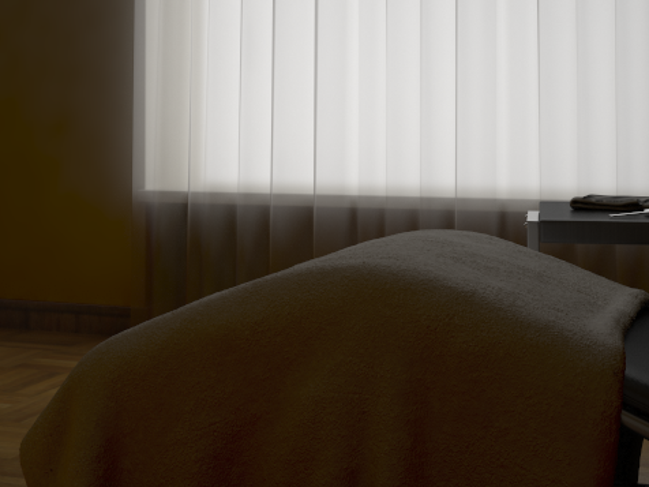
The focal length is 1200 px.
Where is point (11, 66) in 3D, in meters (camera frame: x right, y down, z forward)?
(-1.07, -0.60, 4.04)

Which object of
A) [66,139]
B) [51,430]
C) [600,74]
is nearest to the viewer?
[51,430]

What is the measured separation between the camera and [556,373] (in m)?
1.60

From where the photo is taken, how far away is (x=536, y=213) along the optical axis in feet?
9.13

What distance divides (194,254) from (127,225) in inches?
12.0

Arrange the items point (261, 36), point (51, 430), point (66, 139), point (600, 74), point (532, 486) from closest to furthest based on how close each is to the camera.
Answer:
1. point (532, 486)
2. point (51, 430)
3. point (600, 74)
4. point (261, 36)
5. point (66, 139)

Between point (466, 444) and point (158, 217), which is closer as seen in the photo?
point (466, 444)

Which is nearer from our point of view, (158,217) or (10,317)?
(158,217)

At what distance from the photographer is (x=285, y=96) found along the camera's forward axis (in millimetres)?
3625

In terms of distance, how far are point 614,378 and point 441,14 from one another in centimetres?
206

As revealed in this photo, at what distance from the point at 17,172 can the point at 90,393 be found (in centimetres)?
240

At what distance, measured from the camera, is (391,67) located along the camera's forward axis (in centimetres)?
350

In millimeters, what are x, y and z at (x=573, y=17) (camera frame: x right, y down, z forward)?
(698, -632, 3352)

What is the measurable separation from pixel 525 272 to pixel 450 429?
36cm

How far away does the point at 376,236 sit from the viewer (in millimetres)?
3602

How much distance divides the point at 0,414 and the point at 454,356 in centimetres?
166

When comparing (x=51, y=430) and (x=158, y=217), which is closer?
(x=51, y=430)

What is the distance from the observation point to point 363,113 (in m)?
3.56

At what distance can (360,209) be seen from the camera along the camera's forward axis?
141 inches

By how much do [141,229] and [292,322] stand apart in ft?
7.27

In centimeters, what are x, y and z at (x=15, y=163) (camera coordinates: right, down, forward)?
(-105, -27, 406)

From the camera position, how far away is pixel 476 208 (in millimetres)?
3474

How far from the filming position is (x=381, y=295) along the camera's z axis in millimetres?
1667
